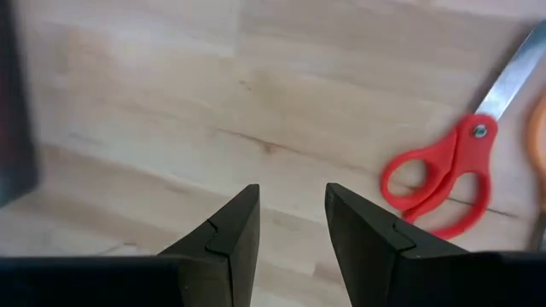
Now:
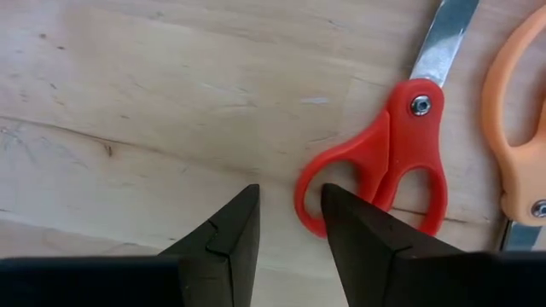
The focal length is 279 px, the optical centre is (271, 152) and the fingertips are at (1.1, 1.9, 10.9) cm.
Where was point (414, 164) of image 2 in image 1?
[469, 169]
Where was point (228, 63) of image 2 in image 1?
[347, 101]
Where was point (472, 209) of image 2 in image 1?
[518, 207]
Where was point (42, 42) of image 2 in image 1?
[240, 85]
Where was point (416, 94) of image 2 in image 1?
[477, 123]
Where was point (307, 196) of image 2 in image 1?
[389, 183]
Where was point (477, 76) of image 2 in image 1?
[525, 116]
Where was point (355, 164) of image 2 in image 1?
[427, 164]
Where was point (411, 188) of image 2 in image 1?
[467, 186]
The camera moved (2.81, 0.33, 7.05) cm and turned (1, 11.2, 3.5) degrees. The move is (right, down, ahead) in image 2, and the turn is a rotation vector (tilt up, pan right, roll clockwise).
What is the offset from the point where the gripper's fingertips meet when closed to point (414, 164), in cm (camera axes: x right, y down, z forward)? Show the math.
In image 1: (469, 169)
Lens distortion: small, but the shift is too small to rely on once the turn is undone
Estimated depth ≈ 10.4 cm
Right of the camera = (x − centre x) × depth ÷ focal length = (414 − 271) × 10.4 ÷ 279 = 5.3 cm
Down from the camera = (y − centre y) × depth ÷ focal length = (164 − 152) × 10.4 ÷ 279 = 0.4 cm
From the fingertips = (right, down, depth) − fingertips = (5.3, 0.4, 10.4) − (1.1, 1.9, 10.9) = (4.2, -1.5, -0.5) cm
Would closing now pinch that exact spot? maybe
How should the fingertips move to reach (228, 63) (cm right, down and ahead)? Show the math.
In image 1: (347, 101)
Lens distortion: small
Without the rotation = (347, 101) rotated by (-1, -11.2, -3.5) degrees = (288, 105)
Parallax in x = 288 − 228 = 60 px
Pixels from centre = 288 − 271 = 17 px
Depth = (focal length × move right − pixels from centre × move ahead) ÷ parallax = (279 × 2.81 − 17 × 7.05) ÷ 60 = (783.99 − 119.85) ÷ 60 = 664.14 ÷ 60 = 11.1 cm
Right of the camera = (x − centre x) × depth ÷ focal length = (228 − 271) × 11.1 ÷ 279 = -1.7 cm
Down from the camera = (y − centre y) × depth ÷ focal length = (63 − 152) × 11.1 ÷ 279 = -3.5 cm
From the fingertips = (right, down, depth) − fingertips = (-1.7, -3.5, 11.1) − (1.1, 1.9, 10.9) = (-2.8, -5.4, 0.2) cm
Would closing now pinch that exact spot? no
